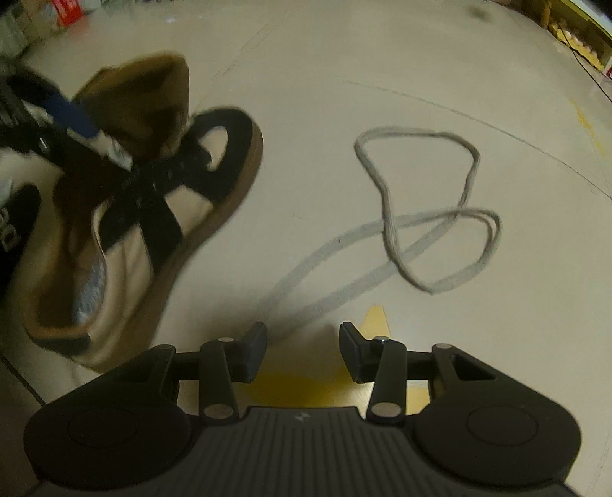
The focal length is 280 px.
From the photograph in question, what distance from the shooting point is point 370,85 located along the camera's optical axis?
11.64 inches

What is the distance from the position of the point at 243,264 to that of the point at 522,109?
454 millimetres

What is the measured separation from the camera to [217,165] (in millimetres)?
193

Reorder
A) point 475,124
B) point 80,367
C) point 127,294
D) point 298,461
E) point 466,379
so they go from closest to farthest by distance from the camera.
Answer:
point 298,461
point 466,379
point 127,294
point 80,367
point 475,124

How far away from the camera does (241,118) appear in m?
0.21

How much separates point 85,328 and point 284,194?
190mm

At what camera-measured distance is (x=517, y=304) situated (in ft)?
0.66

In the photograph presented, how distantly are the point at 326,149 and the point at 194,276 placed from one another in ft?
0.55

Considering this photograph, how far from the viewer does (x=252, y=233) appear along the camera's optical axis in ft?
0.76

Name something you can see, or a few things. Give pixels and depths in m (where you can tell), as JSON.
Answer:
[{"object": "loose grey lace", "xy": [420, 213]}, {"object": "black slipper", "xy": [15, 226]}, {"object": "shoe", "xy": [160, 213], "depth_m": 0.166}]

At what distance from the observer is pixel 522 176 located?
248 mm

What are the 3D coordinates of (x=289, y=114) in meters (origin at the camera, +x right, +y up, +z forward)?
(-0.014, 0.157, 0.279)

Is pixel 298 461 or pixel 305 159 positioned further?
pixel 305 159

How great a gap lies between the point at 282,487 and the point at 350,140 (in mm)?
281

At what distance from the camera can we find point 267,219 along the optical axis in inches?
9.26

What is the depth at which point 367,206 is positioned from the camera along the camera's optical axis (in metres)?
0.24

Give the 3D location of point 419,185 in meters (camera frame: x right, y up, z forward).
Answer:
(0.107, 0.070, 0.243)

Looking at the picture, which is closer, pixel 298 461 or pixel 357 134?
pixel 298 461
